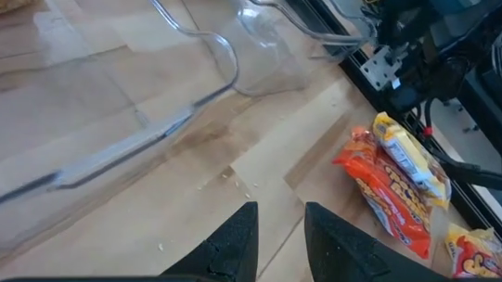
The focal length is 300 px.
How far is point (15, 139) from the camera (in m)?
0.193
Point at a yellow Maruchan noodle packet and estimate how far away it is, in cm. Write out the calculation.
Pixel: (416, 160)
Opposite edges: (403, 169), (425, 150)
Size in the image = √((425 - 403)² + (169 - 150)²) = 29 px
Real size ≈ 3.6 cm
Distance = focal length × real size / size in the image = 300 × 3.6 / 29 = 37.2 cm
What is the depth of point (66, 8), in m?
0.258
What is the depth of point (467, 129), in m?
0.727
